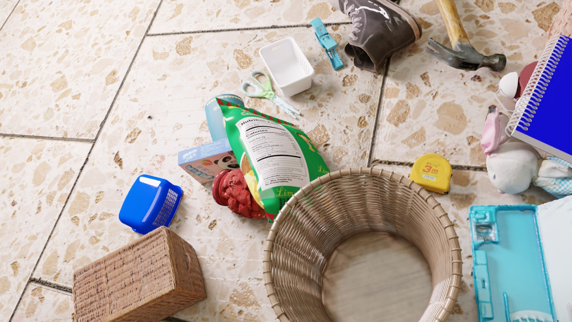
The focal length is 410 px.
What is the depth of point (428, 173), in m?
0.655
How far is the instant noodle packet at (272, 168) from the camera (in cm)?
68.5
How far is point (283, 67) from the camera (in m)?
0.830
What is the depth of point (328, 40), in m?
0.830
